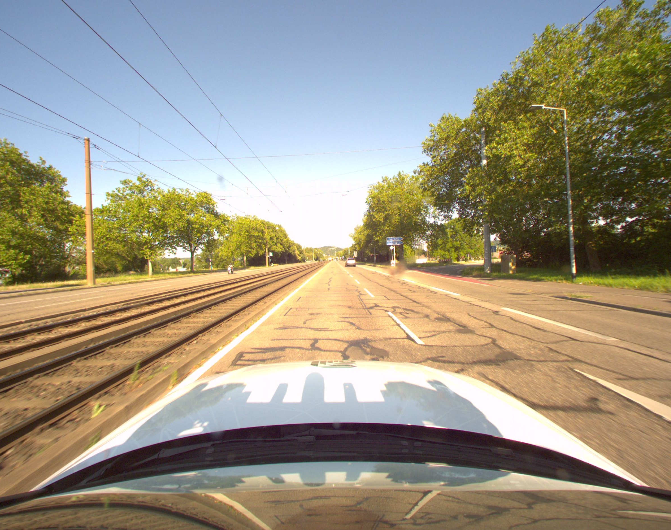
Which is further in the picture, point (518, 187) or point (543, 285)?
point (518, 187)

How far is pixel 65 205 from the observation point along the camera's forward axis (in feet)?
99.6

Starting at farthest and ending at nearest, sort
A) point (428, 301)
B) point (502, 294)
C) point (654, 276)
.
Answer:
point (654, 276) → point (502, 294) → point (428, 301)

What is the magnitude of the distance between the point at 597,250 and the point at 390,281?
667 inches

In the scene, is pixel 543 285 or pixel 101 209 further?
pixel 101 209

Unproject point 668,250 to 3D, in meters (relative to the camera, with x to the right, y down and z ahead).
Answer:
(18.48, -0.84, 15.61)

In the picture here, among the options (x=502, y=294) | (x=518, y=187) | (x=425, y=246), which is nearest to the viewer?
(x=502, y=294)

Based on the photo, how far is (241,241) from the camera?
224 ft

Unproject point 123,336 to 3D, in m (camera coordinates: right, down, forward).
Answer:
(-4.60, 1.52, 5.88)

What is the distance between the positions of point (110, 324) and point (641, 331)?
12.3 meters

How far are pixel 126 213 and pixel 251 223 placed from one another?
34498 mm

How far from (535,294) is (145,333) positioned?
13437mm

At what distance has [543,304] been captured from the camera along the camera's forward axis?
8.69 m

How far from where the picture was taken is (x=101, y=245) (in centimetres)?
3003

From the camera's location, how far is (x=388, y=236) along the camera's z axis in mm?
50743

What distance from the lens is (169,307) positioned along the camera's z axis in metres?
9.99

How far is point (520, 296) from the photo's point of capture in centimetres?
1045

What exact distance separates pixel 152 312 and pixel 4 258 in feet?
104

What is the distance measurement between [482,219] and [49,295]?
96.6 feet

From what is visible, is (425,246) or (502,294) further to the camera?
(425,246)

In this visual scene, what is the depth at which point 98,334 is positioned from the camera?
19.8 feet

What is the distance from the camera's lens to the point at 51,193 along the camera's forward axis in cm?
2989

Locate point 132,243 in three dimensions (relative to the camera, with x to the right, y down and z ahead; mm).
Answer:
(-25979, -2741, 34455)
